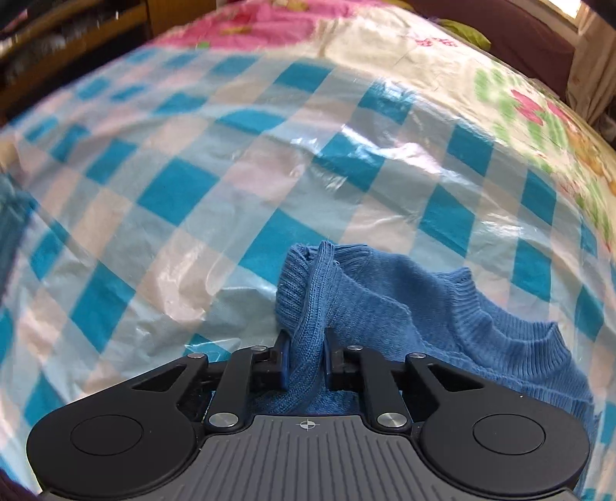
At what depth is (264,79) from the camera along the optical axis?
0.305m

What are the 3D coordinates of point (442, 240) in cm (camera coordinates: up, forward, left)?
(2.2, 23.8, -12.1)

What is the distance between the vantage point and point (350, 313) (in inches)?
5.56

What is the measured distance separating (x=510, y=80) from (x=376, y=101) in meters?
0.587

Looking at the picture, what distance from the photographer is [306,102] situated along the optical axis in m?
0.286

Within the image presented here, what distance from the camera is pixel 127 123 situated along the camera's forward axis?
0.257 metres

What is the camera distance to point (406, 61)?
0.401m

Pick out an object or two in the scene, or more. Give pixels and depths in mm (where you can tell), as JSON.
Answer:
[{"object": "small blue knit sweater", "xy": [404, 307]}, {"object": "blue-and-white checked plastic sheet", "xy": [191, 193], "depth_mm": 213}, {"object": "floral bedspread", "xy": [519, 95], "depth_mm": 453}]

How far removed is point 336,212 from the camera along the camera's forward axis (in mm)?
228

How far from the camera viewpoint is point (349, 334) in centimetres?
13.7

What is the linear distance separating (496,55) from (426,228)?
5.560 ft

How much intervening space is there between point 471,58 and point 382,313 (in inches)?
29.84

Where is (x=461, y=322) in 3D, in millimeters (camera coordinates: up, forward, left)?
(-44, 195, -117)

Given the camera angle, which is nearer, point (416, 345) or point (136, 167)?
point (416, 345)

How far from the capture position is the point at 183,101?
11.23 inches

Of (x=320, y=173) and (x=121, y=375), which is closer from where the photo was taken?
(x=121, y=375)

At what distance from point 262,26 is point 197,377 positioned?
62.7 centimetres
